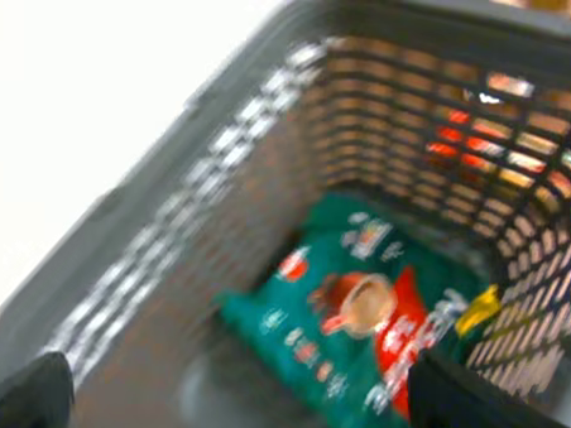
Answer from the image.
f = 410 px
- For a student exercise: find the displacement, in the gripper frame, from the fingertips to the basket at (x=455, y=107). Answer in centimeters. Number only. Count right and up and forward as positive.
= [+17.9, +1.1, +29.0]
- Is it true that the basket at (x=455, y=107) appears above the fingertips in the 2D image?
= yes
